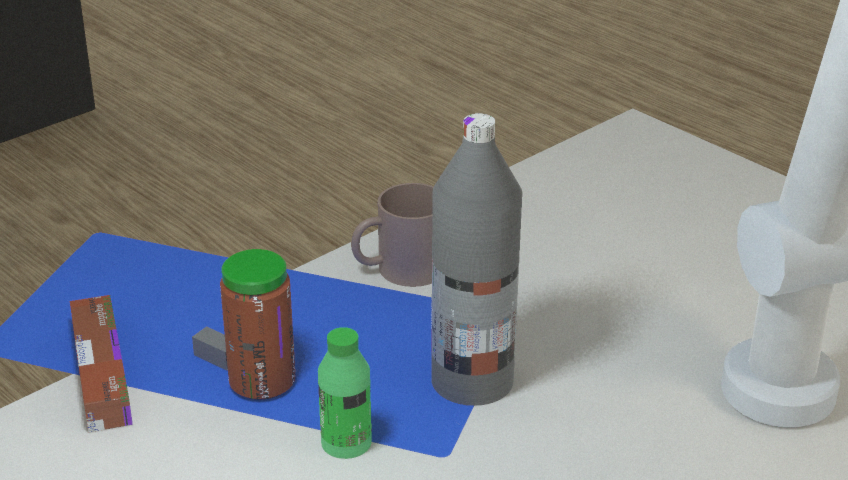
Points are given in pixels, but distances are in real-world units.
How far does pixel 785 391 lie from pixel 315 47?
9.183 ft

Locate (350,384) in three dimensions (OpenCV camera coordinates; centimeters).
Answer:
(-7.0, 13.8, 135.1)

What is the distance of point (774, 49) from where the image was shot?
405.4 cm

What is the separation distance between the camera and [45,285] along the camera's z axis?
65.10 inches

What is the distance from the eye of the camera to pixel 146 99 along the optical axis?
3777 millimetres

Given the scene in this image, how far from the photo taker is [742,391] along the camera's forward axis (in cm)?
144.2

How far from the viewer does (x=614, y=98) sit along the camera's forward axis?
149.20 inches

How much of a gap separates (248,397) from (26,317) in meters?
0.307

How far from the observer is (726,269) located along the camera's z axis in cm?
168.6

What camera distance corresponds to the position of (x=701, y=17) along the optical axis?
4244mm

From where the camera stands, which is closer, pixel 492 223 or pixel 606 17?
pixel 492 223

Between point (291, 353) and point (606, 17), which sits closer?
point (291, 353)

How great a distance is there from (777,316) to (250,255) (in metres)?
0.533

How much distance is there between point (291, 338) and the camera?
1.461 metres

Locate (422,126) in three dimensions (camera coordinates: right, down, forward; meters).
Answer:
(-0.004, -0.294, 3.652)

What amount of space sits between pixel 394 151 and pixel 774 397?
7.181 ft
